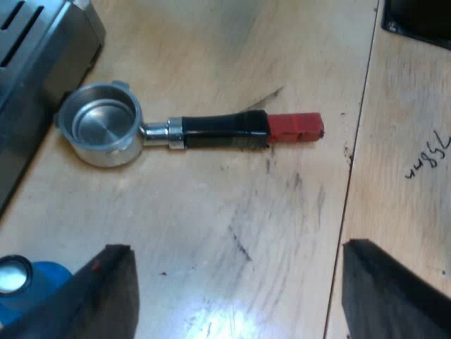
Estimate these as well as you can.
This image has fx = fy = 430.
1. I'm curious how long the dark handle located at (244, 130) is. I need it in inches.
2.8in
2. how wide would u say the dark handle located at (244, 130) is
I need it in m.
0.026m
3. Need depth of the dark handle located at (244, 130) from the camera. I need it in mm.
347mm
